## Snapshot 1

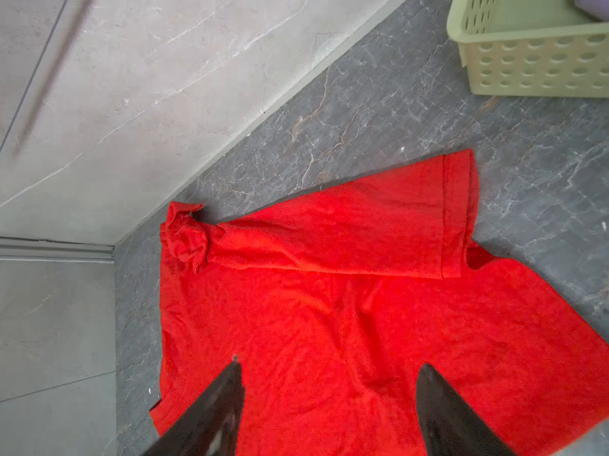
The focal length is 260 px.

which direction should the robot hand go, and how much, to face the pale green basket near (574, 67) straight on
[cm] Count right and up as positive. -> 17.3, 10.1
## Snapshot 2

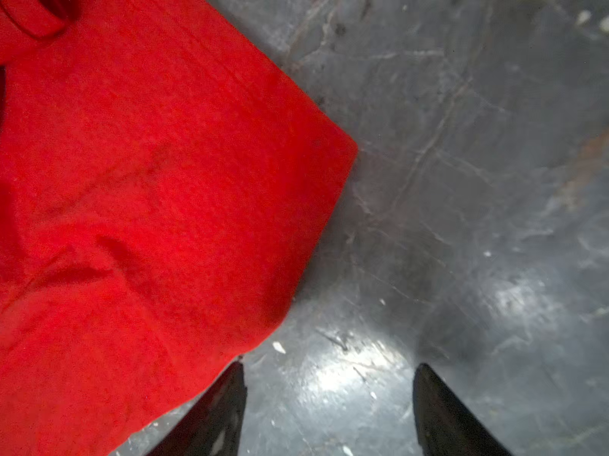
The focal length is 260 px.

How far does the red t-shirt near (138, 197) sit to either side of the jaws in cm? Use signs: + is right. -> -8.6
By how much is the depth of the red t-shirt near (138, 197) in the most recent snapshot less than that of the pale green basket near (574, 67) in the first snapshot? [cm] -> 6.2
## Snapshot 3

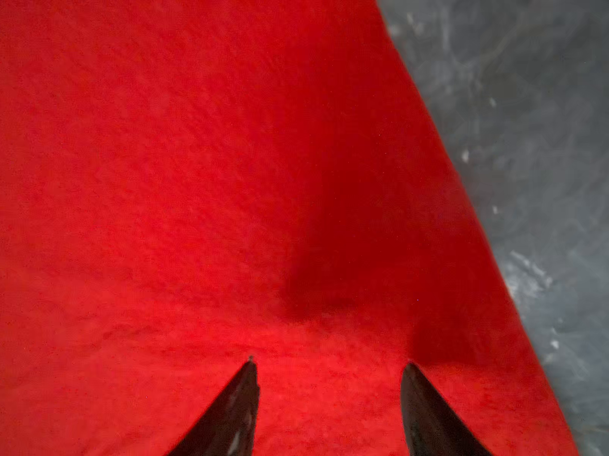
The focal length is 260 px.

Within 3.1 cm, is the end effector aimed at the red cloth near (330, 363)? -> Yes.
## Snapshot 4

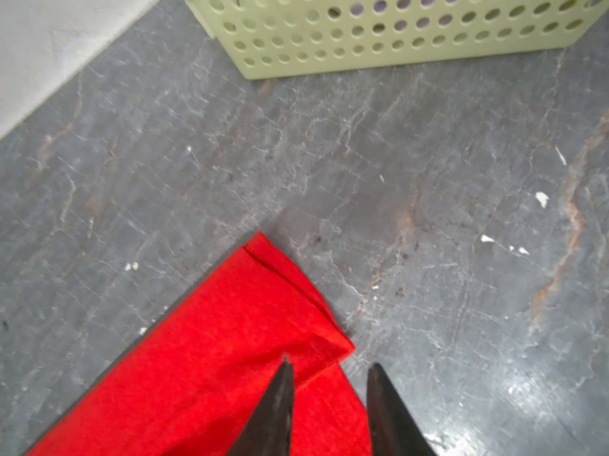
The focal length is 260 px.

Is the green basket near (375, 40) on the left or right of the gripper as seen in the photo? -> right
